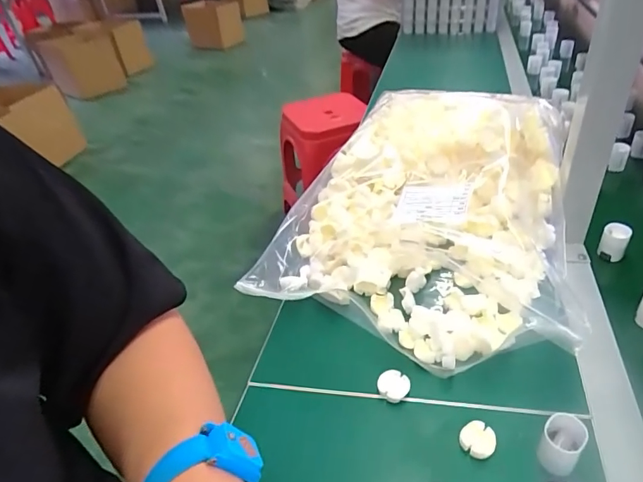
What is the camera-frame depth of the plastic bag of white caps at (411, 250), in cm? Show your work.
Opposite edges: (234, 285), (569, 285)
Physical span across the line of sight ~ 38.9 cm
Apparent span = 569 - 234 = 335 px
Focal length ~ 450 px
Depth = focal length * physical span / apparent span = 450 * 38.9 / 335 = 52.3 cm
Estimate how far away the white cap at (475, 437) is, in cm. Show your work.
Opposite edges: (477, 420), (477, 459)
Physical span across the line of sight ~ 3.1 cm
Apparent span = 459 - 420 = 39 px
Depth = focal length * physical span / apparent span = 450 * 3.1 / 39 = 35.8 cm
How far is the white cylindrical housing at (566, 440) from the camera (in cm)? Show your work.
Opposite edges: (575, 415), (546, 471)
Physical span across the line of sight ~ 4.7 cm
Apparent span = sqrt((575 - 546)**2 + (471 - 415)**2) = 63 px
Depth = focal length * physical span / apparent span = 450 * 4.7 / 63 = 33.6 cm
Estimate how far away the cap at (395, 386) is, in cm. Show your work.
Opposite edges: (393, 369), (393, 403)
Physical span across the line of sight ~ 3.0 cm
Apparent span = 403 - 369 = 34 px
Depth = focal length * physical span / apparent span = 450 * 3.0 / 34 = 39.7 cm
